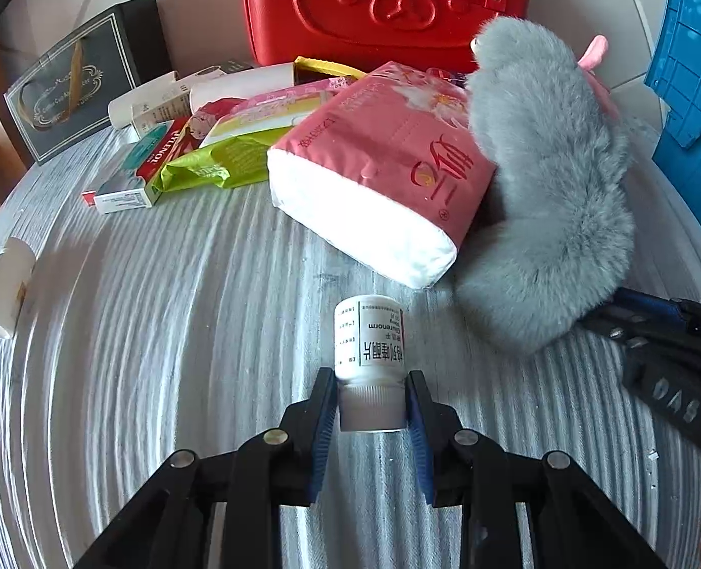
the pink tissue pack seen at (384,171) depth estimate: 11.4 centimetres
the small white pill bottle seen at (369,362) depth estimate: 10.5 centimetres
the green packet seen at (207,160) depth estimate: 16.9 centimetres
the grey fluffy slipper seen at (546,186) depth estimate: 10.2 centimetres
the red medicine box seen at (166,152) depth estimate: 19.9 centimetres
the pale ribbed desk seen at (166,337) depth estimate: 13.8 centimetres
